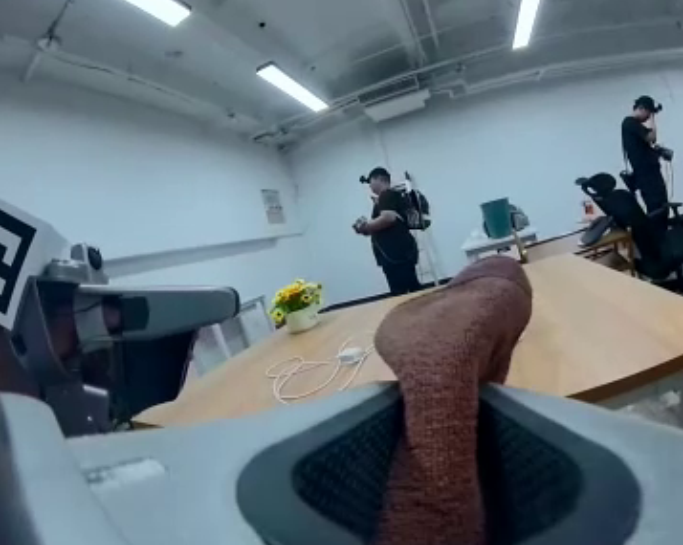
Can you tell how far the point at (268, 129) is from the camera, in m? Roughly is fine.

The point at (268, 129) sits about 4.09 m away.

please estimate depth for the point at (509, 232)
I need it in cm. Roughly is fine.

The depth is 176 cm.

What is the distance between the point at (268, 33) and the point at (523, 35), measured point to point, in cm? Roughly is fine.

278 cm

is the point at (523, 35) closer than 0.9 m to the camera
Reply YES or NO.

NO

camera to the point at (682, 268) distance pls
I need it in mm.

1049 mm from the camera.

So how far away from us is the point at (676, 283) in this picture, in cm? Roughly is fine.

It's roughly 107 cm from the lens.

